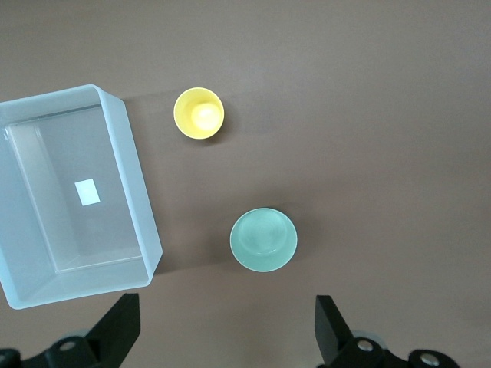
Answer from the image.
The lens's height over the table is 21.5 in.
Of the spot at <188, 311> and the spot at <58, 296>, the spot at <58, 296> is higher.
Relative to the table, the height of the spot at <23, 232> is 1.7 in.
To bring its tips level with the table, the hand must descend 15.6 in.
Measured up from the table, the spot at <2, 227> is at 3.2 in.
